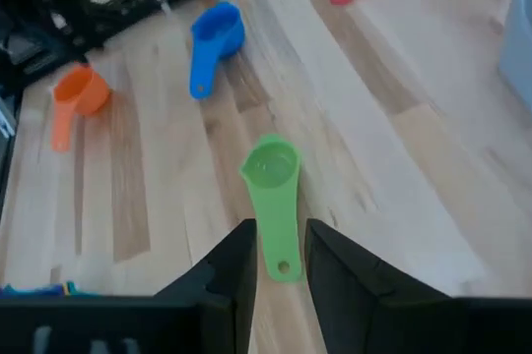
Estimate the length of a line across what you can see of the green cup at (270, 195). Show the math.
Actual span ≈ 12.9 cm
Endpoints: (270, 135), (270, 276)
Apparent span = 276 - 135 = 141 px
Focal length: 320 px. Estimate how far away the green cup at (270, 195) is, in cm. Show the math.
Depth = focal length * actual span / apparent span = 320 * 12.9 / 141 = 29.3 cm
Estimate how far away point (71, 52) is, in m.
0.376
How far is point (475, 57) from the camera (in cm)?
28.8
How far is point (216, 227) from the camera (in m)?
0.309
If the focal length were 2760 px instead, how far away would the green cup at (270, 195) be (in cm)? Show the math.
Depth = focal length * actual span / apparent span = 2760 * 12.9 / 141 = 252.5 cm
